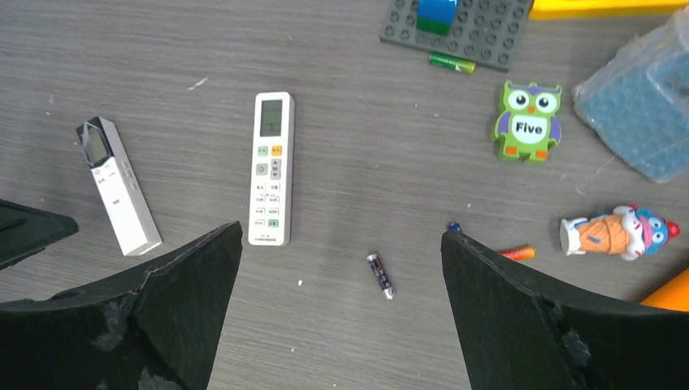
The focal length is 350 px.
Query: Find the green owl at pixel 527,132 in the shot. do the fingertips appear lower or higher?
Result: lower
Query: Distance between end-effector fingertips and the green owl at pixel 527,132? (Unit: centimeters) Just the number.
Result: 23.5
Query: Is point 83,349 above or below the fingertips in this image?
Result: below
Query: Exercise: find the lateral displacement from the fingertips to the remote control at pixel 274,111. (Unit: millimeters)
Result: 68 to the left
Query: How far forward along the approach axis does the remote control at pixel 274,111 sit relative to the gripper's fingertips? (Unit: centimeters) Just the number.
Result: 20.0
